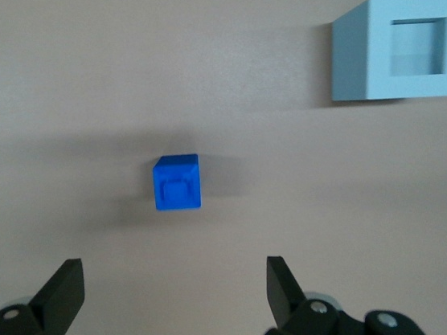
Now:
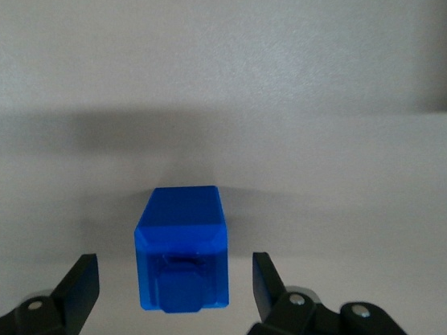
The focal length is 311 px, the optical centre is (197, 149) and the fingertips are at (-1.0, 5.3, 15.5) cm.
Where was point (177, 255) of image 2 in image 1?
[173, 179]
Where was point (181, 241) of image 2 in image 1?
[176, 172]
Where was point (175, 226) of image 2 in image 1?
[173, 166]
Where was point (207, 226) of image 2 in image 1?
[188, 165]
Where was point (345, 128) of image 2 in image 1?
[269, 118]
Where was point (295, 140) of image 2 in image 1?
[241, 125]
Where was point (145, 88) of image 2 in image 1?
[155, 98]
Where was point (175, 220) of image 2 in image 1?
[173, 164]
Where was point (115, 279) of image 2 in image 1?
[141, 212]
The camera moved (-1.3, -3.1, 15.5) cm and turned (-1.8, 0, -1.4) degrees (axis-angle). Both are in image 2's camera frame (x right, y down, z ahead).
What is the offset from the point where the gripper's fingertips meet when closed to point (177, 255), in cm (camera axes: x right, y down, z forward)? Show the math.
In image 1: (173, 179)
Lens distortion: small
Without the rotation = (173, 179) rotated by (1.8, 0, 1.4) degrees = (172, 169)
Disparity in y = 169 − 255 = -86 px
Pixels from centre = 169 − 149 = 20 px
Depth = (focal length × move down − pixels from centre × move ahead) ÷ disparity = (311 × (-3.1) − 20 × 15.5) ÷ (-86) = (-964.1 − 310) ÷ (-86) = -1274.1 ÷ (-86) = 14.8 cm
Right of the camera = (x − centre x) × depth ÷ focal length = (177 − 197) × 14.8 ÷ 311 = -1.0 cm
Down from the camera = (y − centre y) × depth ÷ focal length = (255 − 149) × 14.8 ÷ 311 = 5.0 cm
Offset = (right, down, depth) − fingertips = (-1.0, 5.0, 14.8) − (-1.0, 5.3, 15.5) = (0.0, -0.3, -0.7) cm
Is that point where the fingertips would close? yes
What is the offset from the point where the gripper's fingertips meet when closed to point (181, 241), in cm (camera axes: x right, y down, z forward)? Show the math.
In image 1: (176, 172)
Lens distortion: small
Without the rotation = (176, 172) rotated by (1.8, 0, 1.4) degrees = (176, 162)
Disparity in y = 162 − 241 = -79 px
Pixels from centre = 162 − 149 = 13 px
Depth = (focal length × move down − pixels from centre × move ahead) ÷ disparity = (311 × (-3.1) − 13 × 15.5) ÷ (-79) = (-964.1 − 201.5) ÷ (-79) = -1165.6 ÷ (-79) = 14.8 cm
Right of the camera = (x − centre x) × depth ÷ focal length = (181 − 197) × 14.8 ÷ 311 = -0.8 cm
Down from the camera = (y − centre y) × depth ÷ focal length = (241 − 149) × 14.8 ÷ 311 = 4.4 cm
Offset = (right, down, depth) − fingertips = (-0.8, 4.4, 14.8) − (-1.0, 5.3, 15.5) = (0.2, -0.9, -0.7) cm
Is that point where the fingertips would close? yes
